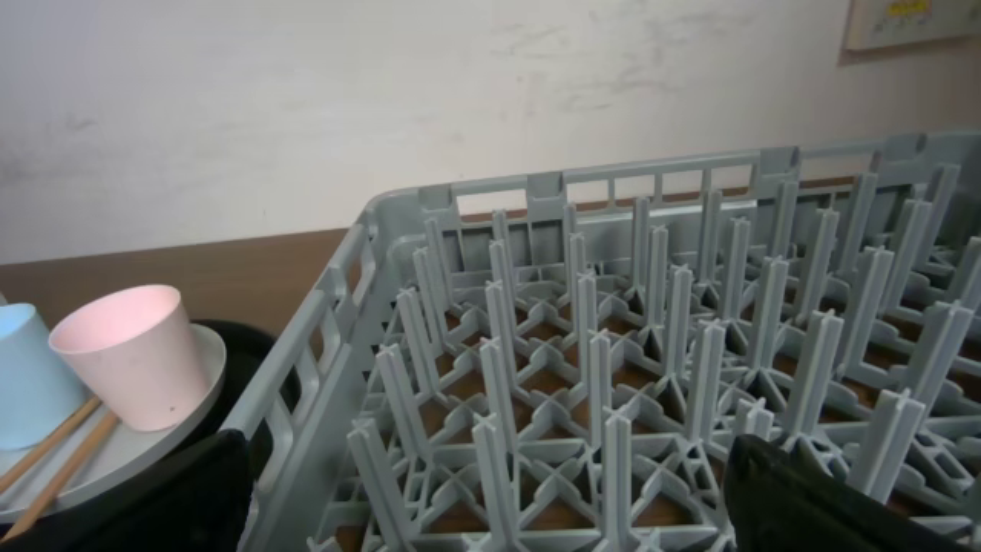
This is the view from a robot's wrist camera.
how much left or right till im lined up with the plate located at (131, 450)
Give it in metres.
Left by 0.248m
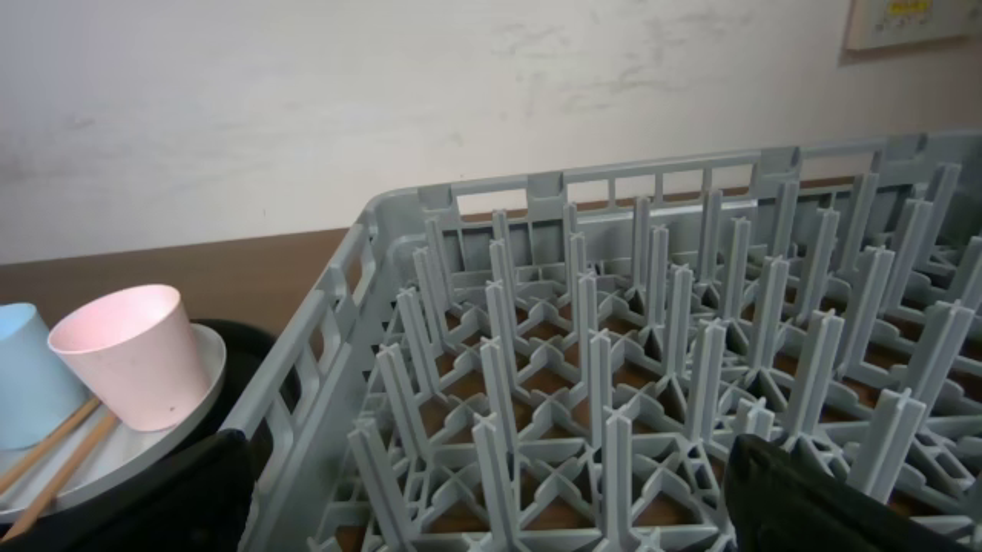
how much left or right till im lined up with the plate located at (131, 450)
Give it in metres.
Left by 0.247m
